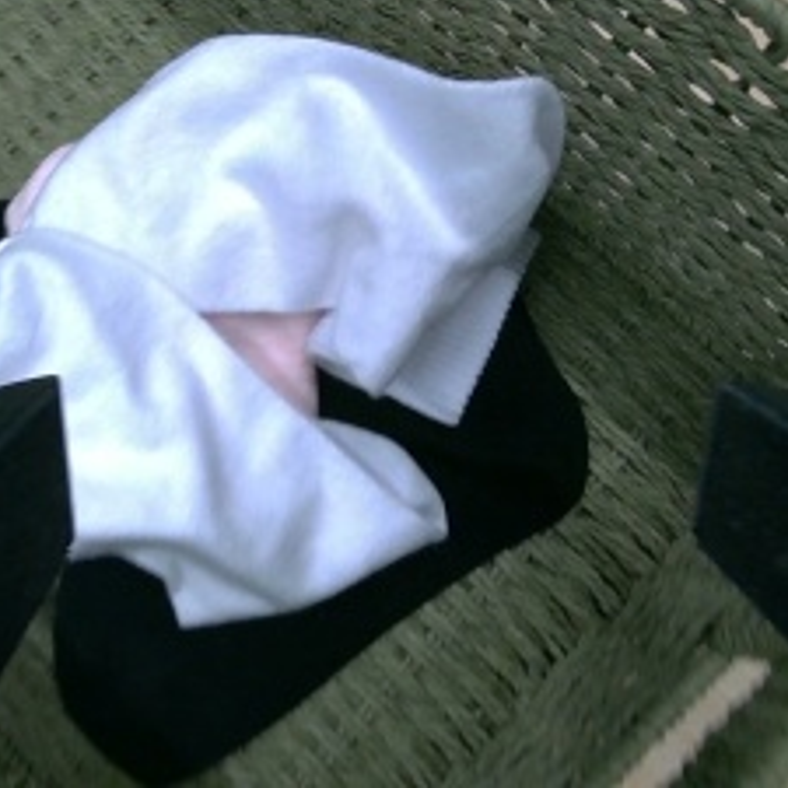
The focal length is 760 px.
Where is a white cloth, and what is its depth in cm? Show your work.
Position in the image: (299, 194)
Opposite edges: (152, 571), (317, 39)
Size in pixels = √((317 − 152)² + (571 − 39)²) = 557 px
True size ≈ 15.5 cm
Distance = focal length × true size ÷ size in pixels = 760 × 15.5 ÷ 557 = 21.1 cm
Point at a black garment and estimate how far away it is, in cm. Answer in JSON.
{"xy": [173, 691], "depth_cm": 23.0}
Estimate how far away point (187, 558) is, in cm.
21.4
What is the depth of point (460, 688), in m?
0.232
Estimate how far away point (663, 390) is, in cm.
24.5
